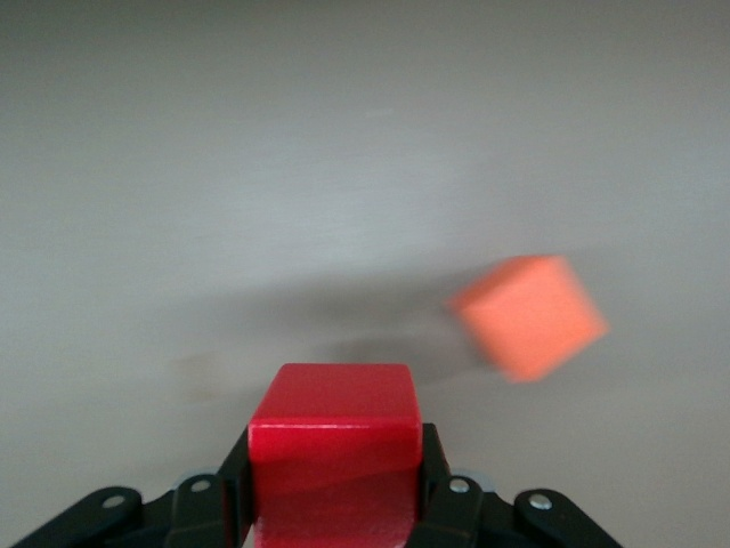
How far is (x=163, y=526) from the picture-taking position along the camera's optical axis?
0.343ft

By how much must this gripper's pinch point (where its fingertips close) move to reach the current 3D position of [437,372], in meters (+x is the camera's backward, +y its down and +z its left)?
(-0.111, -0.004, -0.053)

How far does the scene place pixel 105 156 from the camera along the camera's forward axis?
260 millimetres

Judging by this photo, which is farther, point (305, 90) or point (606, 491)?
point (606, 491)

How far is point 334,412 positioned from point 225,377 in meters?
0.17

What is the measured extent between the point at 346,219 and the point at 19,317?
0.20 meters

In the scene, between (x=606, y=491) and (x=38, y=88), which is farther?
(x=606, y=491)

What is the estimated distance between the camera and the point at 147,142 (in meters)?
0.26

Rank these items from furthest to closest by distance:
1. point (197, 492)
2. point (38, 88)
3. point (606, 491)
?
point (606, 491) → point (38, 88) → point (197, 492)

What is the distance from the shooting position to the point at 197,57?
261 millimetres

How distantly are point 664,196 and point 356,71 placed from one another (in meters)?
0.21

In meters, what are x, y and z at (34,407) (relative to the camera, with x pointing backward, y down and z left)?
(-0.267, 0.078, 0.203)

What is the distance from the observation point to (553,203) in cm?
27.3

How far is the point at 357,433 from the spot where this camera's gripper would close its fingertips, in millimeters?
47

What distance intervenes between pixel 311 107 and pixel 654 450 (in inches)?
12.08

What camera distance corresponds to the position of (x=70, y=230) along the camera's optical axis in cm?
26.1

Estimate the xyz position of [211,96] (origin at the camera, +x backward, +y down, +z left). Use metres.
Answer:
(-0.261, -0.108, 0.093)

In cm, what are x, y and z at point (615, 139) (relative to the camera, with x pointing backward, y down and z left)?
(-27.2, -8.6, -15.3)

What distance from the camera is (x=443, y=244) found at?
271 millimetres

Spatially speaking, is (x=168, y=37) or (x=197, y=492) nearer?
(x=197, y=492)

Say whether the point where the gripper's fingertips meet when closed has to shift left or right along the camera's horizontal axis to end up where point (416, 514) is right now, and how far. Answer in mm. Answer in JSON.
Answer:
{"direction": "right", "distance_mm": 24}

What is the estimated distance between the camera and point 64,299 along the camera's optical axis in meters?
0.26

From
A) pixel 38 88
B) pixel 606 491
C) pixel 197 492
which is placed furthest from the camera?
pixel 606 491

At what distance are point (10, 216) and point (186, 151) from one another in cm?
11.1

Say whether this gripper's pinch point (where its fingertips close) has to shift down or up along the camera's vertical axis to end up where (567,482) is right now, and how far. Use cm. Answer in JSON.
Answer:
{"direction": "down", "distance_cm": 6.9}

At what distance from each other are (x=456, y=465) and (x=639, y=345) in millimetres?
139

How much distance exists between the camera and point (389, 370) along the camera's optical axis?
16.0 centimetres
